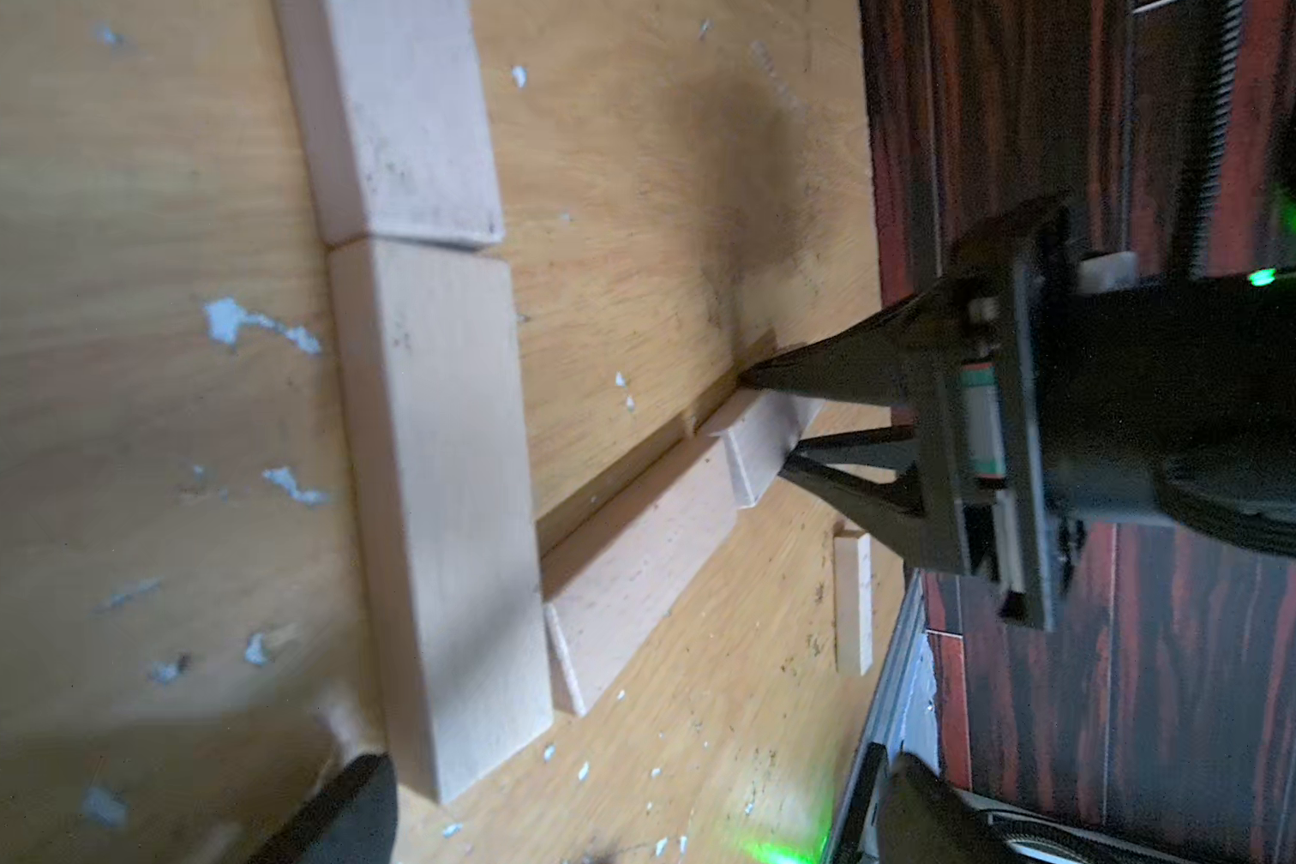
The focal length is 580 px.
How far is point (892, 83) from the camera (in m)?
0.433
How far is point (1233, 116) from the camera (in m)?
0.354
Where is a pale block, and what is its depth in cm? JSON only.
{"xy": [424, 302], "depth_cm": 9.6}
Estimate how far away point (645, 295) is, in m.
0.171
